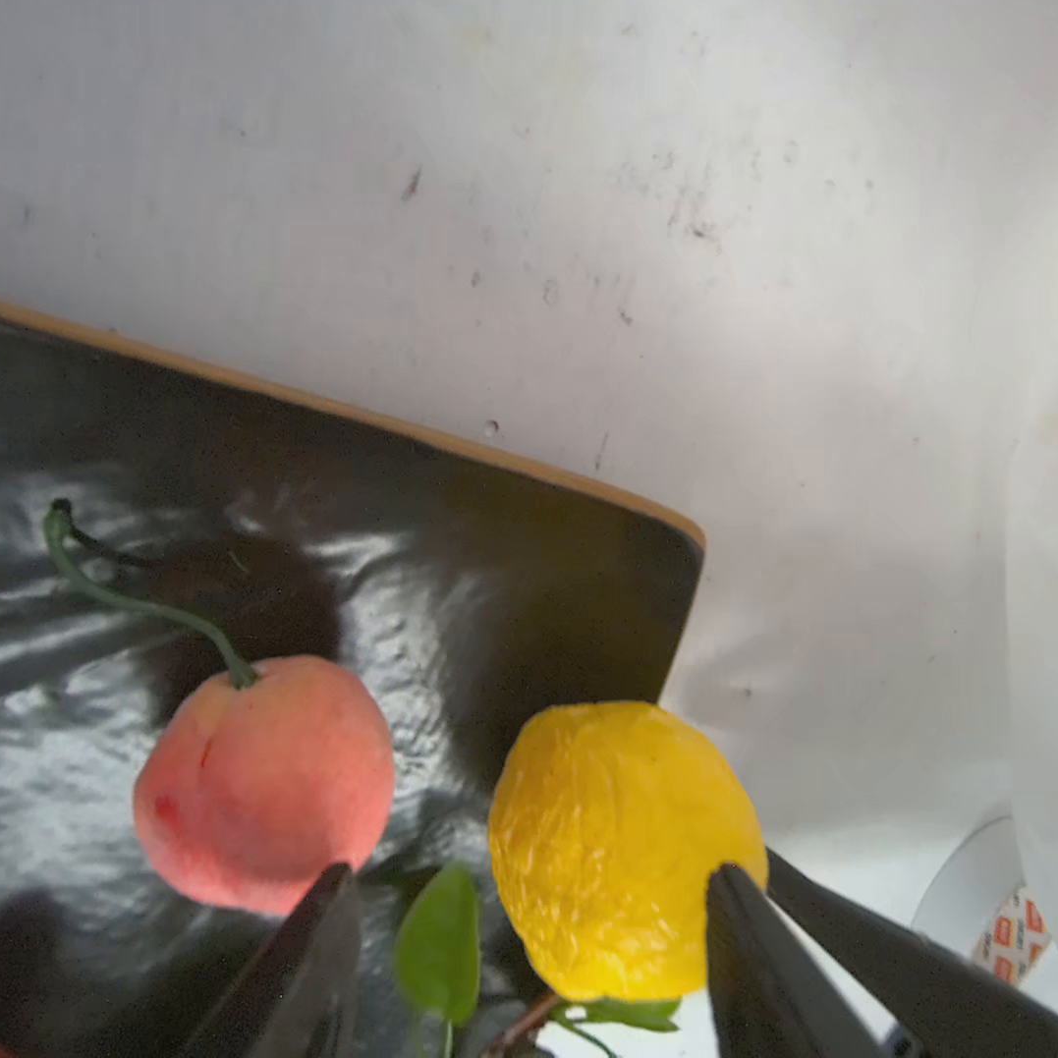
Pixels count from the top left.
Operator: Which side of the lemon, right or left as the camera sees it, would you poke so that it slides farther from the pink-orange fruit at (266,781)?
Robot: left
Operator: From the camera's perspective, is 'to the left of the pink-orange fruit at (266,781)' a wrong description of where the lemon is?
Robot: yes
